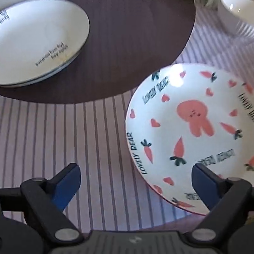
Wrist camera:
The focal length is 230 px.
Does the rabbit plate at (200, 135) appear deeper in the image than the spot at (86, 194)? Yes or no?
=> Yes
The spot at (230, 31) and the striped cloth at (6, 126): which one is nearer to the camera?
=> The striped cloth at (6, 126)
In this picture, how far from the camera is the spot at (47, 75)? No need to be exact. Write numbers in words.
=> Twenty-eight centimetres
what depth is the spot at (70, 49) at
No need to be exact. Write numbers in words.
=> Thirty-two centimetres
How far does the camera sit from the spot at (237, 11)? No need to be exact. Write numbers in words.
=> Thirty-nine centimetres
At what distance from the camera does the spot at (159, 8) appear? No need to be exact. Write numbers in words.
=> Forty centimetres
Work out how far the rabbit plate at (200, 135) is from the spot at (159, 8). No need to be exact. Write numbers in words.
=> Twenty-seven centimetres
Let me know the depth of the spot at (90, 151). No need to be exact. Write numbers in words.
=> Twenty-five centimetres
